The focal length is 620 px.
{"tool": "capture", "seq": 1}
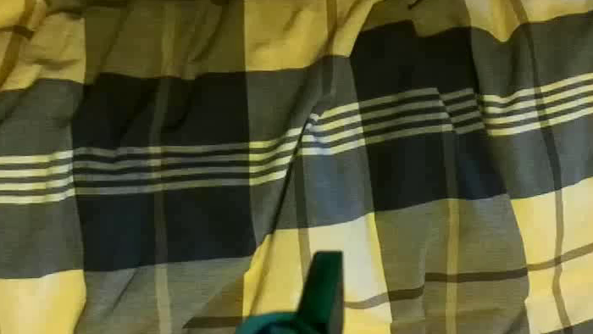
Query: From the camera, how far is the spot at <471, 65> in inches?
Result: 21.0in.
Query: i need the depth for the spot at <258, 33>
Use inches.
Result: 21.3in.
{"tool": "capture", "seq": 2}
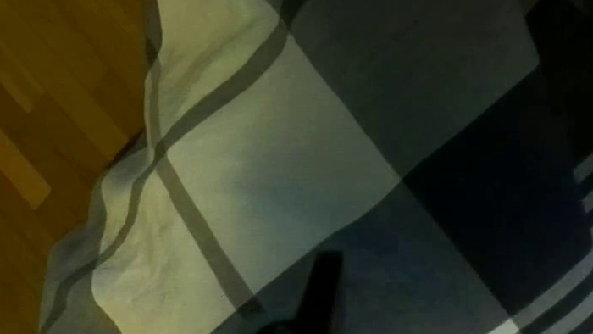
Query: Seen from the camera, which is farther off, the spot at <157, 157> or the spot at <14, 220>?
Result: The spot at <14, 220>.
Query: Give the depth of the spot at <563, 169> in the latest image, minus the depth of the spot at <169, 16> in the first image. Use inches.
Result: -13.3in.
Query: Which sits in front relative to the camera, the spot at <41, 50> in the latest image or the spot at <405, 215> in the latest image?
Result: The spot at <405, 215> in the latest image.
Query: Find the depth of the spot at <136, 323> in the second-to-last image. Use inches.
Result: 20.3in.
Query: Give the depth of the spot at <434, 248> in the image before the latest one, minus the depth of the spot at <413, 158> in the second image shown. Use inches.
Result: 12.5in.
